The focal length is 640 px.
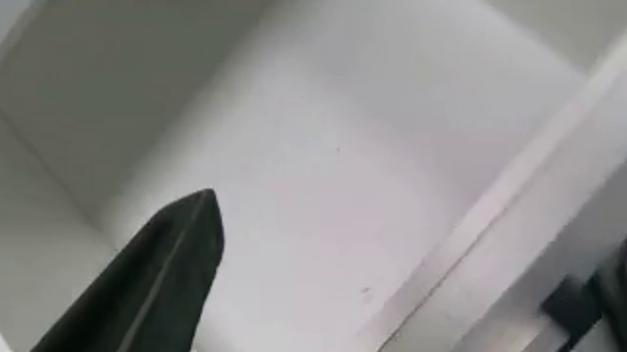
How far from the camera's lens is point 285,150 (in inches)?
16.96

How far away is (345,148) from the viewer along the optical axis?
413 mm

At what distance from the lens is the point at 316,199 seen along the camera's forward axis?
0.413m

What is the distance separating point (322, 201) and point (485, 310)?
0.221m

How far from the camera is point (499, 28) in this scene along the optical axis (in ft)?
1.272

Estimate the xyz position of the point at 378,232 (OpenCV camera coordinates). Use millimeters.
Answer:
(38, 34, 389)

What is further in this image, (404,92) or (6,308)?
(404,92)

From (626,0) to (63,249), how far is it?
33.7cm

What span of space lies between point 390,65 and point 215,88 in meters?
0.126

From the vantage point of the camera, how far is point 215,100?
463mm

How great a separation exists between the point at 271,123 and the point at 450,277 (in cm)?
25.4

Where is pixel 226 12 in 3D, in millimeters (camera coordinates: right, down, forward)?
(-59, -113, 477)

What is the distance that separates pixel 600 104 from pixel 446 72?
0.198 m

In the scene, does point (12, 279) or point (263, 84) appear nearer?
point (12, 279)

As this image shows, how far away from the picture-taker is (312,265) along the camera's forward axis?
0.401 meters

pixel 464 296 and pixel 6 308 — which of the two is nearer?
pixel 464 296

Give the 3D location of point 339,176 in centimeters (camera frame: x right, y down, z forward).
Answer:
(1.6, 0.0, 41.0)

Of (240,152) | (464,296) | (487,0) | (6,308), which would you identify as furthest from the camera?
(240,152)

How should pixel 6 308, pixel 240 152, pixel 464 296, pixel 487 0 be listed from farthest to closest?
pixel 240 152, pixel 487 0, pixel 6 308, pixel 464 296

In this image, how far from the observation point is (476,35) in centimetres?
39.3

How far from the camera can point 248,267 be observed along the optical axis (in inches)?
16.48

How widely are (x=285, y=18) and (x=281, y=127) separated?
0.077 meters

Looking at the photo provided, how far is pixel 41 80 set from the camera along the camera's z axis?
0.524 m
